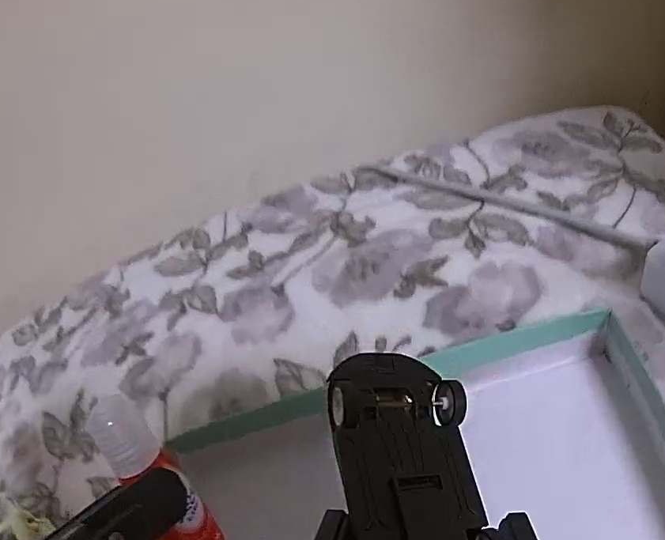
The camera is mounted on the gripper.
Query: I need to know which is nearer the camera, the spot at (x=561, y=254) or the spot at (x=130, y=296).
Result: the spot at (x=561, y=254)
Query: What depth does the camera see the spot at (x=409, y=205) at?
Result: 33.6 centimetres
Query: How far off is the spot at (x=334, y=24) from whoever took this picture?
Result: 34.9 centimetres
Query: Camera distance of the spot at (x=438, y=156)?
Result: 37.0 centimetres
Query: Report the point-to-point distance between the spot at (x=438, y=156) and the spot at (x=561, y=254).
Result: 14.4 centimetres
Query: Find the depth of the spot at (x=247, y=292).
Result: 32.7 centimetres
